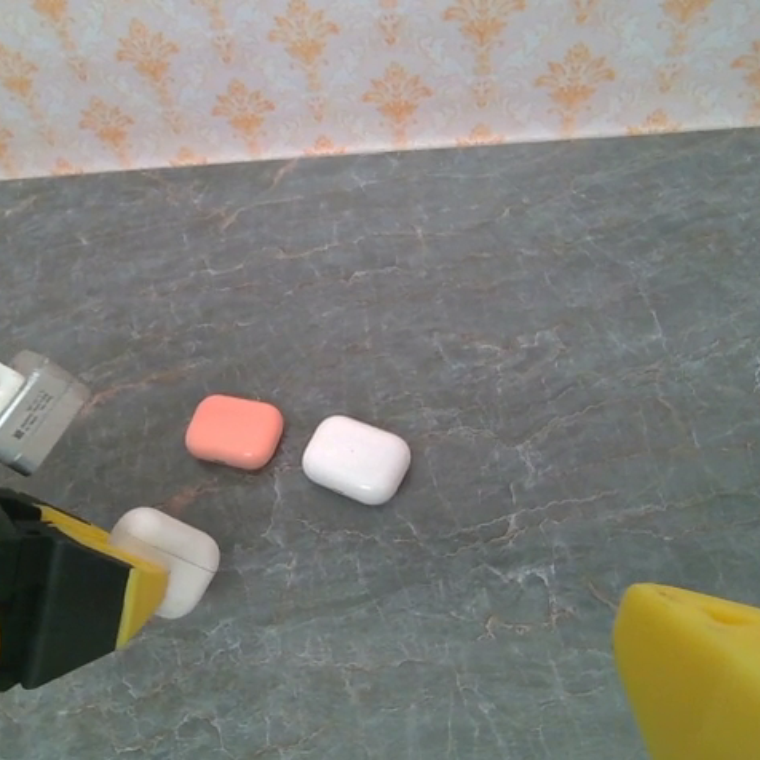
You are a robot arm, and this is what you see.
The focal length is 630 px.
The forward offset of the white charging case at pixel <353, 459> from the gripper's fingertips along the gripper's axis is 23.3 cm.
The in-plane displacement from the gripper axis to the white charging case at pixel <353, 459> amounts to 2.9 cm right and 12.6 cm down.
